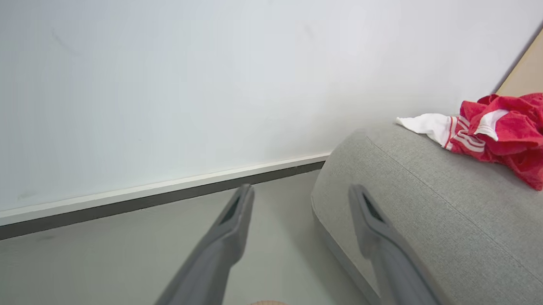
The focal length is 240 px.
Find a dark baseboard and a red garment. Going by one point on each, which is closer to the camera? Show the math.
Dark baseboard: at (159, 199), depth: about 58.0 cm
Red garment: at (510, 130), depth: about 36.0 cm
Comparison: 36.0 < 58.0
Closer to the camera: red garment
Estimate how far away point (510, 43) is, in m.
1.050
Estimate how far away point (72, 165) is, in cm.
42.8
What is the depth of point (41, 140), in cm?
37.5
